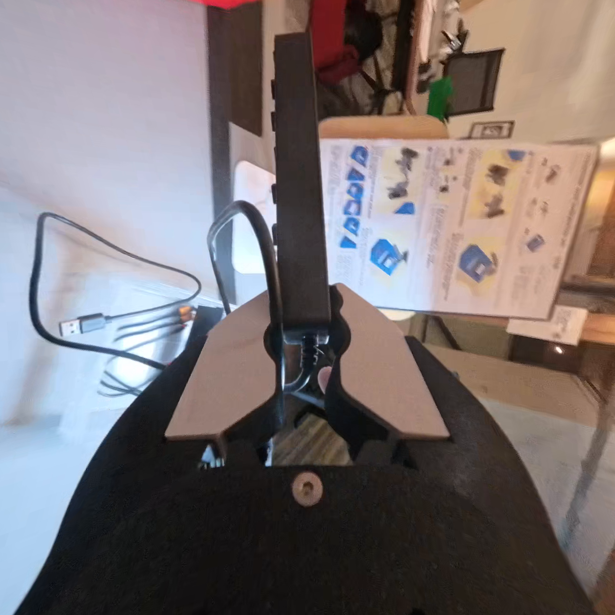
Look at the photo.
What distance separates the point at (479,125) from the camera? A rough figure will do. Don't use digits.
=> two hundred twenty-three centimetres
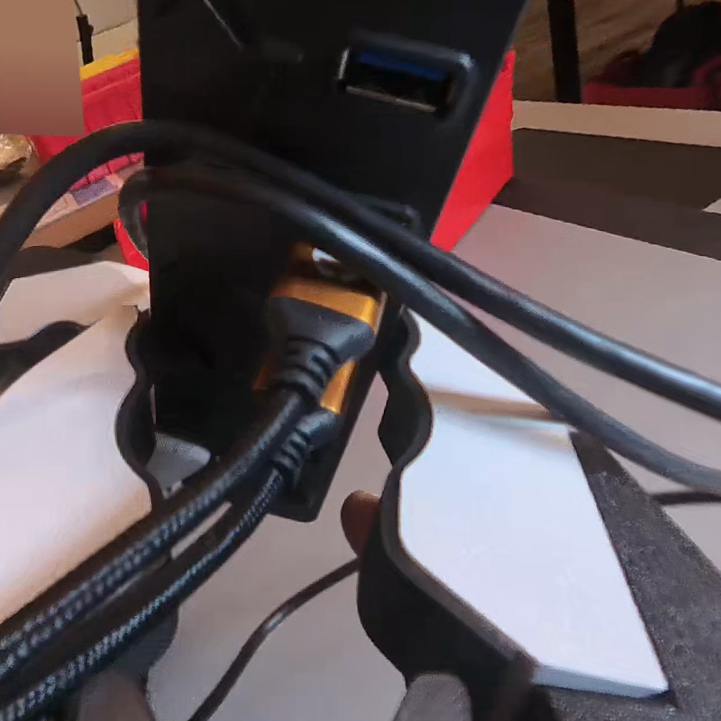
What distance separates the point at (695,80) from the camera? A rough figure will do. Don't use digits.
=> one hundred ninety-one centimetres
